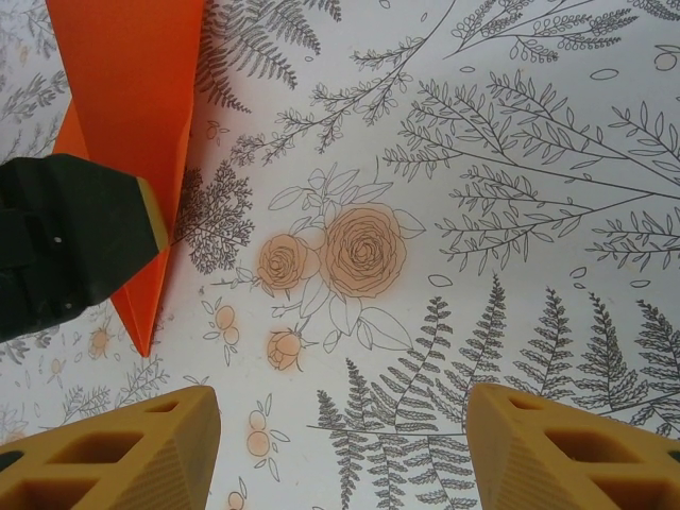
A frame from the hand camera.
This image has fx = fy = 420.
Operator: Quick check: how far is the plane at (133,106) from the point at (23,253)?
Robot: Looks like 104 mm.
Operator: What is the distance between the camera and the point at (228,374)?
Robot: Approximately 202 mm.
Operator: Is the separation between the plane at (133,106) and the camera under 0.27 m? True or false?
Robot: True
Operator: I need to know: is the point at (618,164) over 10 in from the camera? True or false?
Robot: False
